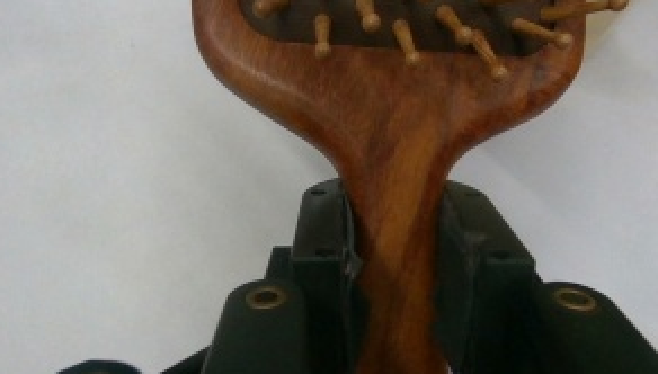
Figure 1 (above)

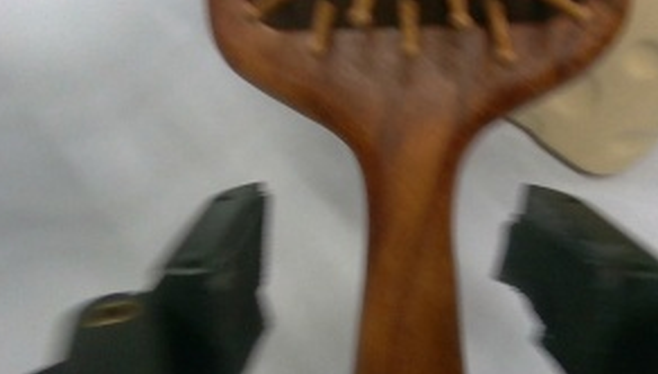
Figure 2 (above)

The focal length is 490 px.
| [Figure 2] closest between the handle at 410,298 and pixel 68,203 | the handle at 410,298 |
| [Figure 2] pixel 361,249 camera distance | 22.7 cm |
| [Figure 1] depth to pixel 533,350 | 6.3 cm |
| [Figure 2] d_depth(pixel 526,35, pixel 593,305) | 2.2 cm |
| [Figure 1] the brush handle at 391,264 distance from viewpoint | 8.0 cm |
